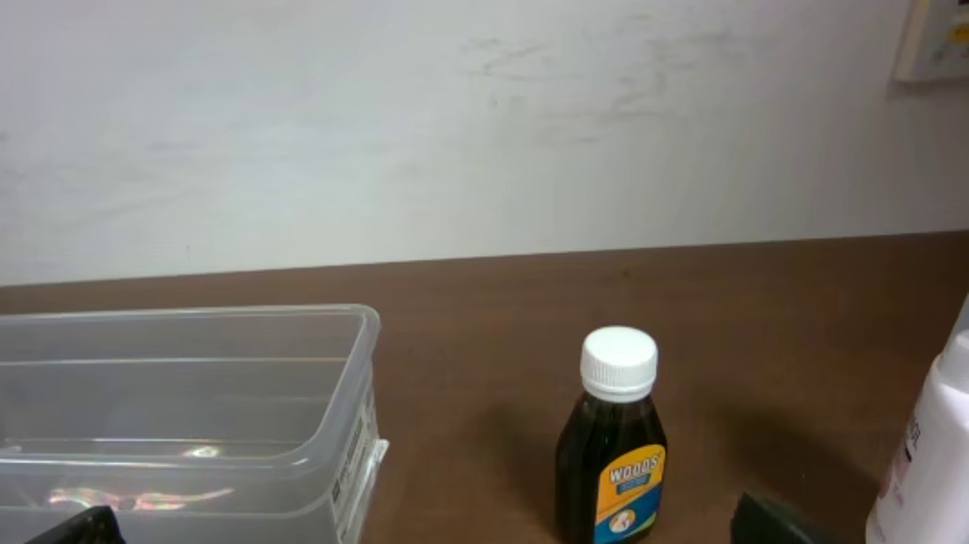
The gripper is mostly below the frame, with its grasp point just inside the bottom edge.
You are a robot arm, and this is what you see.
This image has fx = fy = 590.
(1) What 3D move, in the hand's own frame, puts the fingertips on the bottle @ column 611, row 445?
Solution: right by 8.9 centimeters, down by 8.2 centimeters and forward by 13.8 centimeters
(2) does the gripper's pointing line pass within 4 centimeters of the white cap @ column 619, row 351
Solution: no
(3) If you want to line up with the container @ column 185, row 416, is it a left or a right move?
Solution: left
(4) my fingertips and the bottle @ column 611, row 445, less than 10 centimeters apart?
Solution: no
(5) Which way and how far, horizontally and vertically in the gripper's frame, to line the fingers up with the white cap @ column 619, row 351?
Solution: right by 8.9 centimeters and down by 4.0 centimeters
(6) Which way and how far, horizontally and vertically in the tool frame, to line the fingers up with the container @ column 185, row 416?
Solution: left by 14.7 centimeters and down by 14.8 centimeters
